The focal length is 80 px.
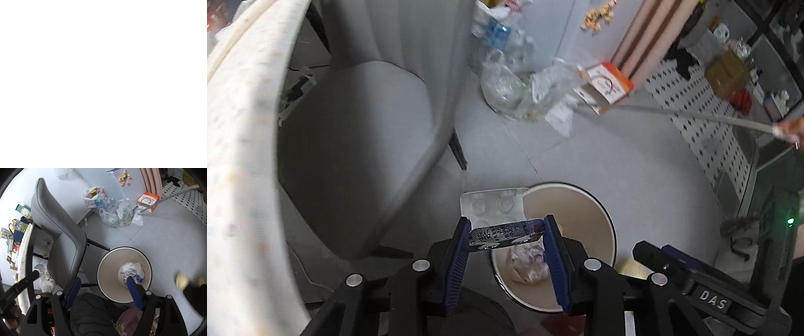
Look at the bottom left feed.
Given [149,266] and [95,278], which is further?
[95,278]

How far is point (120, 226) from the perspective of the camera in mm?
832

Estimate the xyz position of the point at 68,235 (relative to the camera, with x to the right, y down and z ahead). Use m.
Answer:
(-0.179, -0.108, 0.367)

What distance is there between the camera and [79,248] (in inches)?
18.01

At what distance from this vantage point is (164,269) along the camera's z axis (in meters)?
0.533

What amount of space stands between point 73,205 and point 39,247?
82.4 cm

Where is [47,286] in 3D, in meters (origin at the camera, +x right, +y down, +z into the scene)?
(-0.957, 0.509, 1.033)

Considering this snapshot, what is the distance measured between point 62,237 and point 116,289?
0.558 meters

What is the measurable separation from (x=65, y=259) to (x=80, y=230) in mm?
213

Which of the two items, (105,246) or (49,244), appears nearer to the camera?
(105,246)

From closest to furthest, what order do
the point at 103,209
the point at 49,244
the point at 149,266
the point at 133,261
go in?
the point at 149,266, the point at 133,261, the point at 103,209, the point at 49,244

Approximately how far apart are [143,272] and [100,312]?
35.2cm

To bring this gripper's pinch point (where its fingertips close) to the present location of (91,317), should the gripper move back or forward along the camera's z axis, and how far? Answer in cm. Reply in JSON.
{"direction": "forward", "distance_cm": 8.1}

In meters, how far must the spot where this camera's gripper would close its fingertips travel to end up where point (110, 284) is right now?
0.296

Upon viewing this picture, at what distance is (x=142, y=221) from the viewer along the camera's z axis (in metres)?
0.731

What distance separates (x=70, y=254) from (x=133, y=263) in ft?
1.330

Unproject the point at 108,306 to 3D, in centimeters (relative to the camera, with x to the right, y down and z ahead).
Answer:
(2.1, 22.1, 30.2)

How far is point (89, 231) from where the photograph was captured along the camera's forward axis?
106.5 centimetres

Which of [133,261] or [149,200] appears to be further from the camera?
[149,200]

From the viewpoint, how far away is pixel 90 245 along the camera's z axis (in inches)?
39.18

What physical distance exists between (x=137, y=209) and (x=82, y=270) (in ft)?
3.369

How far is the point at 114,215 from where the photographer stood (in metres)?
0.709

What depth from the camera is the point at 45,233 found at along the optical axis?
91.7 centimetres

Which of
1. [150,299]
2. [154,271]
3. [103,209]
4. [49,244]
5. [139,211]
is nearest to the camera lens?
[150,299]

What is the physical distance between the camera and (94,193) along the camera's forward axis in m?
0.749

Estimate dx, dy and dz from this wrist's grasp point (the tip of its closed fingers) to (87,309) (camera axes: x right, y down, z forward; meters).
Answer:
(-0.061, 0.155, 0.109)

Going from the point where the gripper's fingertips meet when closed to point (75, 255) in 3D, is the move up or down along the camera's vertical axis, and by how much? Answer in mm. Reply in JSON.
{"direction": "up", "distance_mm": 42}
